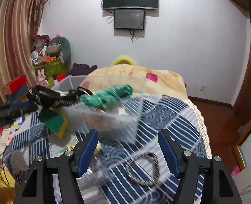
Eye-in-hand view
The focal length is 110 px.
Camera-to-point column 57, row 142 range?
20.7 centimetres.
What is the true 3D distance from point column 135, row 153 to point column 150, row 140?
4.0 centimetres.
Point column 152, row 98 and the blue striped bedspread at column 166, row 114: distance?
8.5 centimetres.
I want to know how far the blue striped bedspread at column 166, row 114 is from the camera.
24.5 centimetres.
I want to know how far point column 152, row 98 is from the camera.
31.9 centimetres.
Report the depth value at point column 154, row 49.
134.2 centimetres.
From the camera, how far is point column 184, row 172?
5.3 centimetres.
